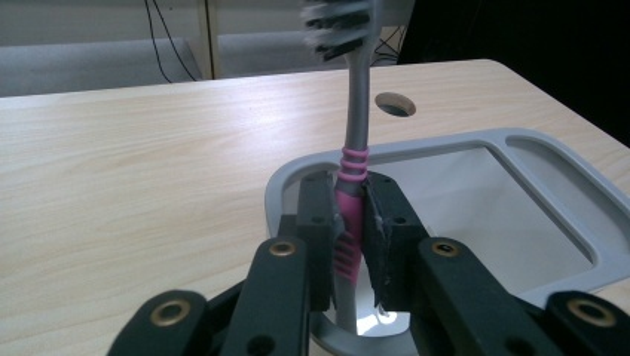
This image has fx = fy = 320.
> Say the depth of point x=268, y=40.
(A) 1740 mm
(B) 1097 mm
(A) 1740 mm
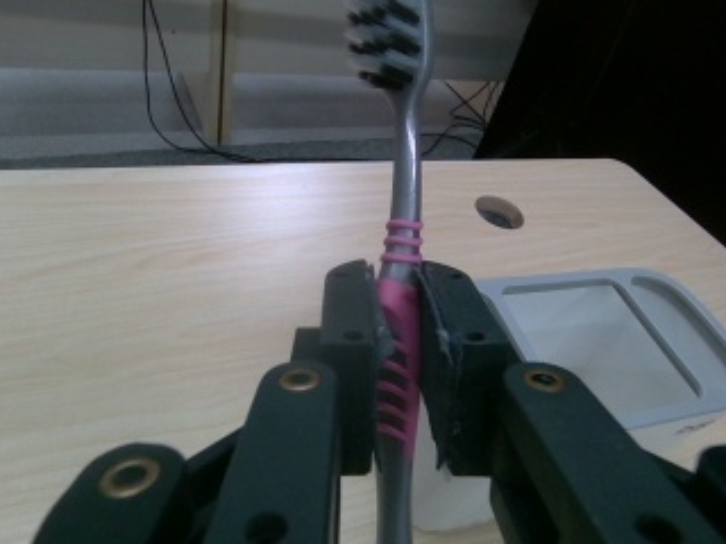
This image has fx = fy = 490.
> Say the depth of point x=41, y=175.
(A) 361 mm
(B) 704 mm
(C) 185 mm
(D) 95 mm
(A) 361 mm
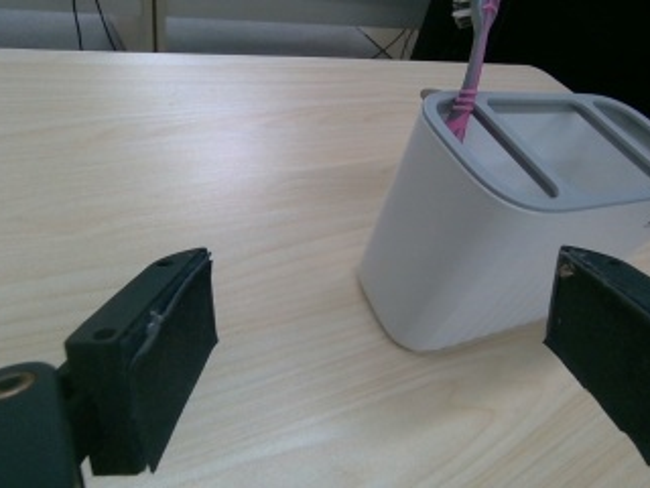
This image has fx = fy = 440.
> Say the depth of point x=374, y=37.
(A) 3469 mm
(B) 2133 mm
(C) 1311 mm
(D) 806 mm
(B) 2133 mm
